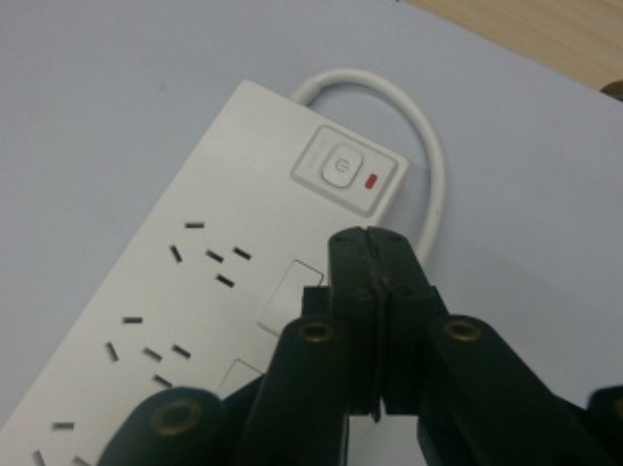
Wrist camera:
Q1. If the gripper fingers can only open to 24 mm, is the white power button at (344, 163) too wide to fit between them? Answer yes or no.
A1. no

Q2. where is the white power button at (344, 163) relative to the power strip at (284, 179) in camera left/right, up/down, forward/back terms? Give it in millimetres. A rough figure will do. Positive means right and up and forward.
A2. 25, 6, -1

